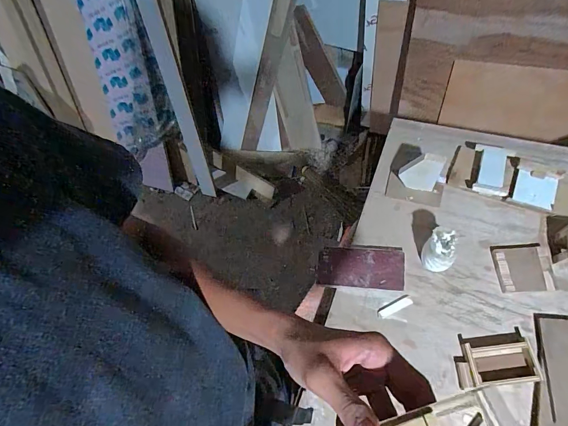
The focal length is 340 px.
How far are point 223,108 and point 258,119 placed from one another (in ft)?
0.737

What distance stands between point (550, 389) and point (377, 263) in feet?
1.248

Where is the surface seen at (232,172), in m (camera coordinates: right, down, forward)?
(-0.280, -0.223, 1.894)

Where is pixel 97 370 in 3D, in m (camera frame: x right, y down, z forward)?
(-0.123, 0.104, 0.234)

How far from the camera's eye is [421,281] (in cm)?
71.7

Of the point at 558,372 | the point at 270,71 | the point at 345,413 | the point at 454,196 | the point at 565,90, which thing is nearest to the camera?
the point at 345,413

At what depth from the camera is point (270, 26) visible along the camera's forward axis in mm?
1511

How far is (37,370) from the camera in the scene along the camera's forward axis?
202mm

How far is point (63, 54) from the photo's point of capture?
1.860m

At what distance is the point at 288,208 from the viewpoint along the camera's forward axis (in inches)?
69.46

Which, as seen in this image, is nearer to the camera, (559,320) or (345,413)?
(345,413)

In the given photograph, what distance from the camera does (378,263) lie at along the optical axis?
0.741 m

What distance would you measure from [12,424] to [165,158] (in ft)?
5.894

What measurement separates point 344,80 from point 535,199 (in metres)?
1.322

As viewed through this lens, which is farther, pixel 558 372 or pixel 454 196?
pixel 454 196

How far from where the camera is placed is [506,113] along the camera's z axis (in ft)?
3.998

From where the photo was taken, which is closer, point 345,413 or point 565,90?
point 345,413

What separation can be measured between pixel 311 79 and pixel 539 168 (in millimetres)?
1339

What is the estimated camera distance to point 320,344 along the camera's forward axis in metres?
0.288

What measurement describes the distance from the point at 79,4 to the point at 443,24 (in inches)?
63.55

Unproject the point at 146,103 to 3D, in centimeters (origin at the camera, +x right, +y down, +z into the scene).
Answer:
(-67.3, -54.1, 171.9)

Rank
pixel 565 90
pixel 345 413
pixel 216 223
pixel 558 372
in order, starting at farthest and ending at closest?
pixel 216 223
pixel 565 90
pixel 558 372
pixel 345 413

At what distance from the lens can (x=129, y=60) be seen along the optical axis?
162.6 centimetres
